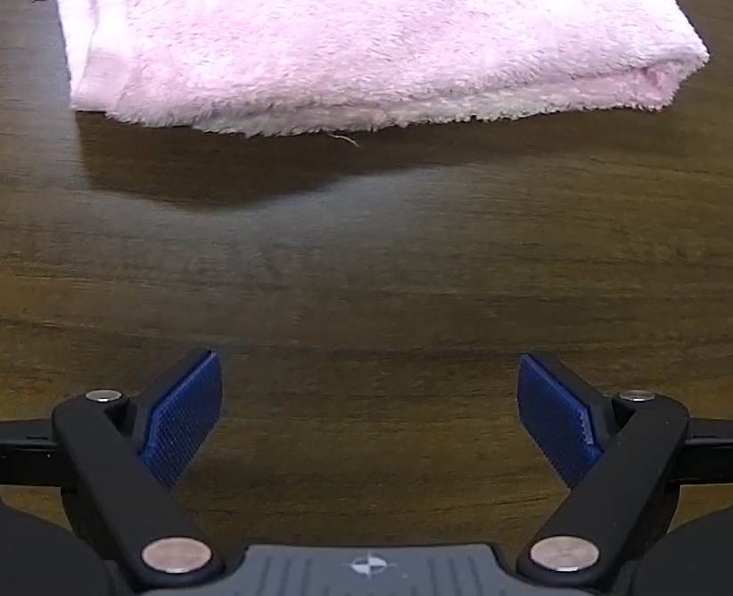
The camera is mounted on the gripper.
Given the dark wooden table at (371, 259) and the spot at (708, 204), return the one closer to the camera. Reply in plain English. The dark wooden table at (371, 259) is nearer.
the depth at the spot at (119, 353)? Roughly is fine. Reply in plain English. 7 inches or so.
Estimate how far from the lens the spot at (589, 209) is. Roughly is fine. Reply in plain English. Roughly 9 inches.
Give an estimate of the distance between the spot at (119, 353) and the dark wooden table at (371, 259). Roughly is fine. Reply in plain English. Close to 3 inches.
